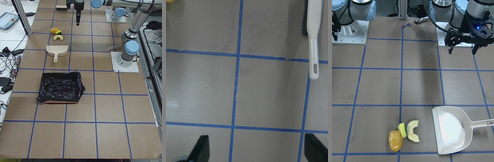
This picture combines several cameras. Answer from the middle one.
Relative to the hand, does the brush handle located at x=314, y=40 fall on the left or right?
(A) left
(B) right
(B)
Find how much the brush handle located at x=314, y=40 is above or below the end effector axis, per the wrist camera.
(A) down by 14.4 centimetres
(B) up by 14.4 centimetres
(B)
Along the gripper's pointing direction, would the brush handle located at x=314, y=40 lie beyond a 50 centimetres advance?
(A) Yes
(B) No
(B)
